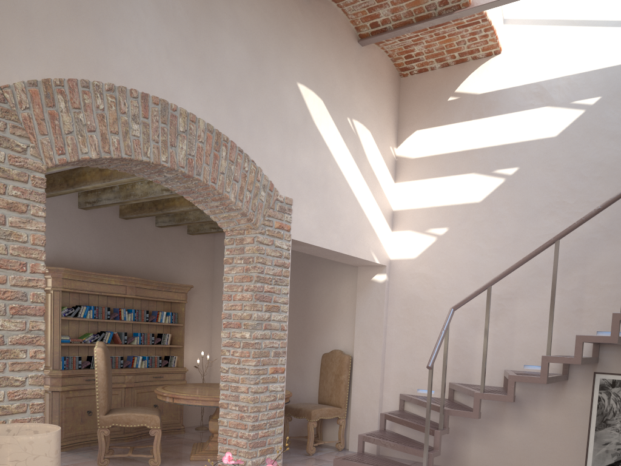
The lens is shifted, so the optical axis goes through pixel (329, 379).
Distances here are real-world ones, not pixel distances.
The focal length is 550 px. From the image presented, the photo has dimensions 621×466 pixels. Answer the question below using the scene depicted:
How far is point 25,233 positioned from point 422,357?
4286 mm

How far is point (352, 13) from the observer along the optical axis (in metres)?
5.22

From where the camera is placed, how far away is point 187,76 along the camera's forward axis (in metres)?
3.80

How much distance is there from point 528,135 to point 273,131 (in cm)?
267

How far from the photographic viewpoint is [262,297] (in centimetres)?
461

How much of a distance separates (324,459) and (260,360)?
76.9 inches

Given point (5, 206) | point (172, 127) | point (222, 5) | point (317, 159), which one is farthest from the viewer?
point (317, 159)

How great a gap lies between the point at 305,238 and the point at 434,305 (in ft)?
6.00

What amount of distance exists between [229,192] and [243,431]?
1943 millimetres

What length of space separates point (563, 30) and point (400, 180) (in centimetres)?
207

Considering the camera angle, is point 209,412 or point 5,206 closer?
point 5,206

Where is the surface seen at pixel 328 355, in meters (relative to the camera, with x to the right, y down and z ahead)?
(-0.01, -0.30, 6.86)

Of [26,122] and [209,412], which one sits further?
[209,412]

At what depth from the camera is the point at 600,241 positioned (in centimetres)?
520

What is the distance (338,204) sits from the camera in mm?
5456

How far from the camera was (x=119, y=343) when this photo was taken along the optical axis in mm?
6628

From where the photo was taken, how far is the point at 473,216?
5867mm

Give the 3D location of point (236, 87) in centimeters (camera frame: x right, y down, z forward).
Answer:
(-70, -223, 419)

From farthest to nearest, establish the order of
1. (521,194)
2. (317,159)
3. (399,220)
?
1. (399,220)
2. (521,194)
3. (317,159)

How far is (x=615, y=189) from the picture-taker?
5.11 m

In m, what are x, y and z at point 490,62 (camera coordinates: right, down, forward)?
(1.67, -3.30, 5.71)

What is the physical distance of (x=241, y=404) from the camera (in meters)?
4.70

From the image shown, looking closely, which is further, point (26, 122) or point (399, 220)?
point (399, 220)
